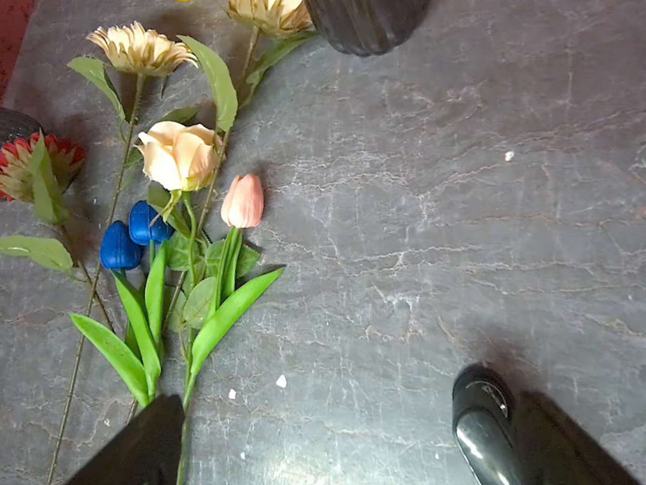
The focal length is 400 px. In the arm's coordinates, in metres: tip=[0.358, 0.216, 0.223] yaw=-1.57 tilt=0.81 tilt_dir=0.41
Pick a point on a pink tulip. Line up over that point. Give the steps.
Pink tulip: pixel (244, 200)
Where the gripper would land: (460, 348)
Gap right in the image: about -0.164 m
Gap up in the image: about 0.106 m
Image right, in the arm's axes = (cos(yaw), sin(yaw)) = (cos(-1.57), sin(-1.57)) = (0.001, -1.000)
Image up, in the arm's axes = (-sin(yaw), cos(yaw)) = (1.000, 0.001)
Move = gap right * image right + gap up * image up = -0.164 * (0.001, -1.000) + 0.106 * (1.000, 0.001) = (0.106, 0.164) m
Target = tip + move = (0.358, 0.216) + (0.106, 0.164) = (0.464, 0.380) m
Length of the move = sqrt(0.106^2 + 0.164^2) = 0.195 m
Already lined up (within 0.02 m)? 0.195 >= 0.02, so no
